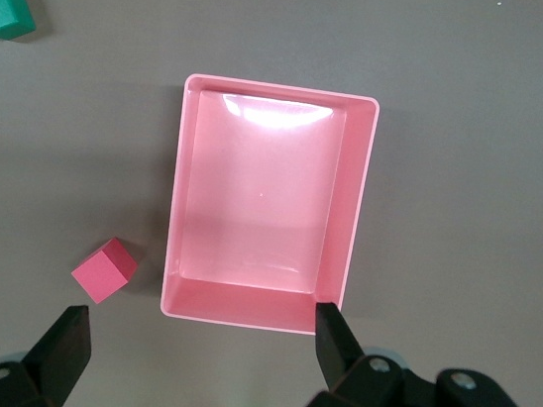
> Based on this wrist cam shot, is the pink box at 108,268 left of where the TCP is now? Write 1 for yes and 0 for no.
1
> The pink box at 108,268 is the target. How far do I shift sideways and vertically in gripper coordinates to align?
left 0.157 m, down 0.124 m
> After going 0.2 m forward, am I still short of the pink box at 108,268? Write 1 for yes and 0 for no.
1
